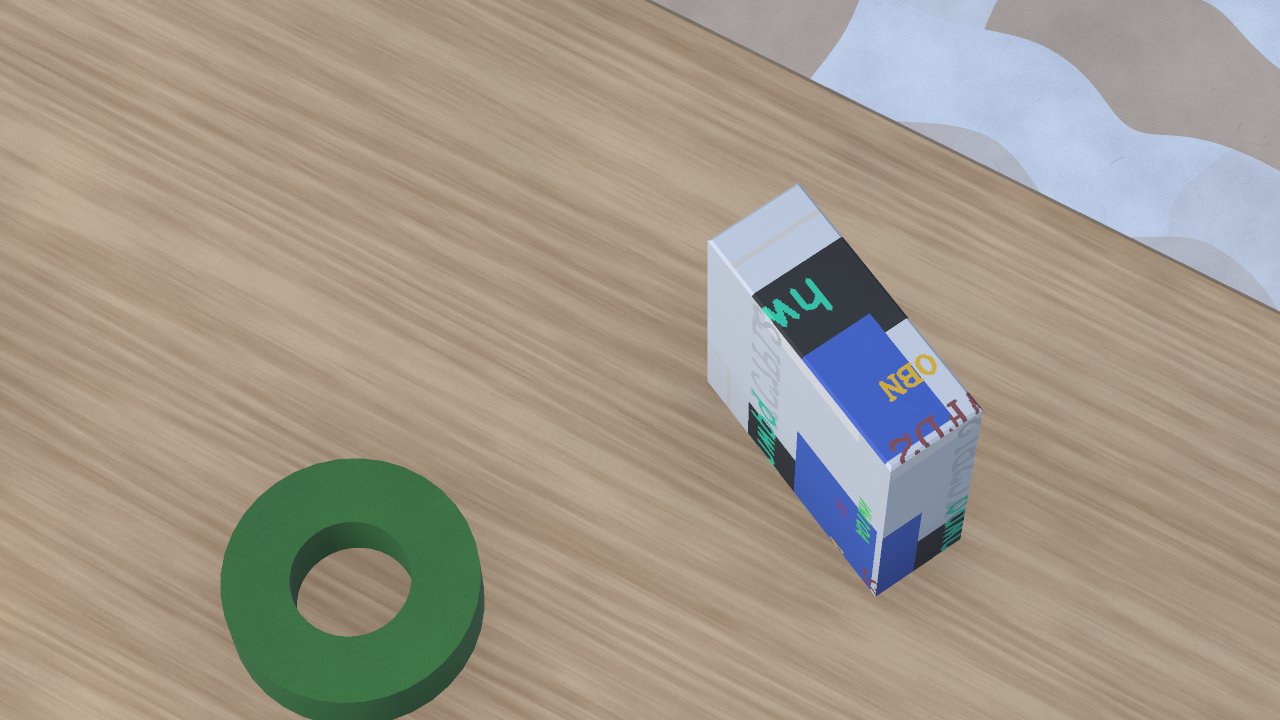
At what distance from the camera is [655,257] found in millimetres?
1017

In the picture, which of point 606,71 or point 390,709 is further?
point 606,71

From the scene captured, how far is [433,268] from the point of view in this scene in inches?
40.04

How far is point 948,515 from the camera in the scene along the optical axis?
956 millimetres

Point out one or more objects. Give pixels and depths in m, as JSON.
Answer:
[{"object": "box", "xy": [839, 389], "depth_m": 0.902}]

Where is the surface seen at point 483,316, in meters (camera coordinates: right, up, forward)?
(-0.043, 0.012, 1.011)

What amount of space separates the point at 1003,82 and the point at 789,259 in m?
0.822

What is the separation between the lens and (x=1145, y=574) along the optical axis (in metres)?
0.977

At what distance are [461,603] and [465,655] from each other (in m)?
0.016

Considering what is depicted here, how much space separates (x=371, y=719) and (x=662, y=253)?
6.16 inches

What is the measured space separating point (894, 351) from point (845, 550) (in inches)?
3.41

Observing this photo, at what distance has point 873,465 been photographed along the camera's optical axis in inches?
35.61

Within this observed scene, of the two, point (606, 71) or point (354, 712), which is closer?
point (354, 712)

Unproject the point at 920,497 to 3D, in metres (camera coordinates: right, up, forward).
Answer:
(0.071, -0.035, 0.927)

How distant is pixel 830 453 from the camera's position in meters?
0.933

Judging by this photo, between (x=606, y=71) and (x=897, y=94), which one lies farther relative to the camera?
(x=897, y=94)

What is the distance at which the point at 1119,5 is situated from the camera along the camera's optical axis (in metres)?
1.737

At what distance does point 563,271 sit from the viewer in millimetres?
1016
